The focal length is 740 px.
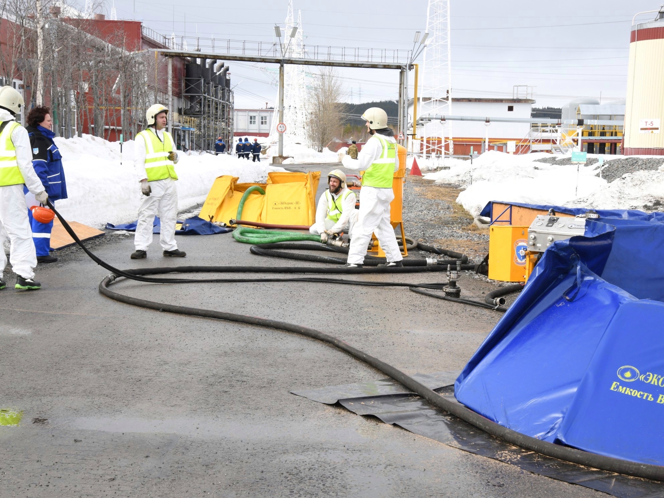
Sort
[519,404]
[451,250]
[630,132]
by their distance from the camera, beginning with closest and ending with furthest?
[519,404], [451,250], [630,132]

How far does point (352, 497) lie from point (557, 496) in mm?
931

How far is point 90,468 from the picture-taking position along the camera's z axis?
356cm

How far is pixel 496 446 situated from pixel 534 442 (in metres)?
0.23

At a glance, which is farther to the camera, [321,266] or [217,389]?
[321,266]

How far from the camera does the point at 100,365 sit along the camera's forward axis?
5.38m

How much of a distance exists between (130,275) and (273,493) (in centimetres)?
581

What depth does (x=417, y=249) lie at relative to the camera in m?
12.0

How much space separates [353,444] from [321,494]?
25.6 inches

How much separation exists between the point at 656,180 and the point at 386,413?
553 inches

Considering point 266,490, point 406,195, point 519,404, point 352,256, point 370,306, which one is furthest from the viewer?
point 406,195

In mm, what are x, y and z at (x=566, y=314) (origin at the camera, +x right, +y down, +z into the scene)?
(1378, 387, 4366)

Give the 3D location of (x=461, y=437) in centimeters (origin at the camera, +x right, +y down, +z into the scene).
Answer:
(71, 104, 408)

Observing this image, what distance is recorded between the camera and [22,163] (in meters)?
8.09

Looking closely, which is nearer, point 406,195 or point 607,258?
point 607,258

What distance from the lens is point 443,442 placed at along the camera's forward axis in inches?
158

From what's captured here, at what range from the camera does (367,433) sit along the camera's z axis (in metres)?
4.15

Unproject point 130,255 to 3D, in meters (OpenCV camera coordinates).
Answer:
(-2.96, 0.09, 10.99)

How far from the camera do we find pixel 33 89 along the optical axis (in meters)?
35.0

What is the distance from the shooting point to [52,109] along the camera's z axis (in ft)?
118

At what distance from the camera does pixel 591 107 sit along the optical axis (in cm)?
7182

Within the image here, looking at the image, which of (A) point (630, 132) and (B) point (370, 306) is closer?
(B) point (370, 306)

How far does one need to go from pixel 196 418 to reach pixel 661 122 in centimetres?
4063
